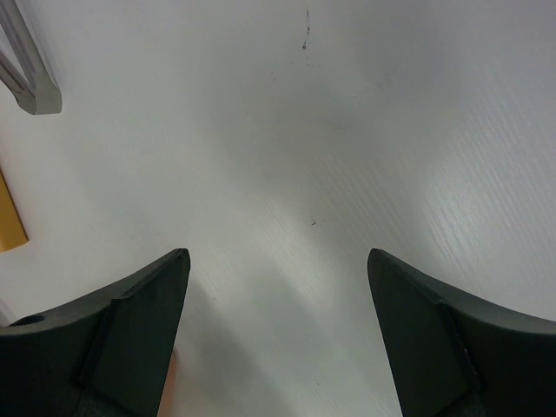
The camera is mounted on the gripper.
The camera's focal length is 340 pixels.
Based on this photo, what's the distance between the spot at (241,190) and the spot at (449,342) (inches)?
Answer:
About 8.0 in.
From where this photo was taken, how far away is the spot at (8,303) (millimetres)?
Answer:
About 384 mm.
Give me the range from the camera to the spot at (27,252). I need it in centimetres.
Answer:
About 35.0 cm.
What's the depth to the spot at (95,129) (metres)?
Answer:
About 0.282 m.
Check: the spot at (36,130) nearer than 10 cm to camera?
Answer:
No.
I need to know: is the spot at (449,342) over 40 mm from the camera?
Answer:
Yes.
